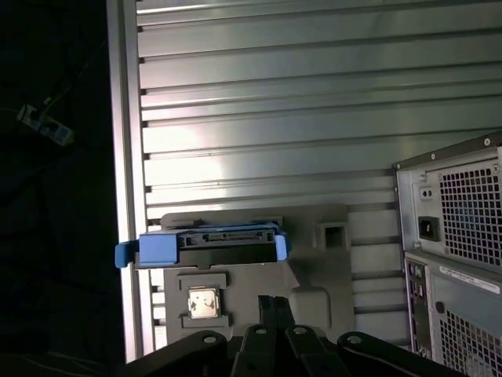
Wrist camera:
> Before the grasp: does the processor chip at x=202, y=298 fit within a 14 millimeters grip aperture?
no
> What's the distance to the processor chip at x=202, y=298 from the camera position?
34.8 centimeters
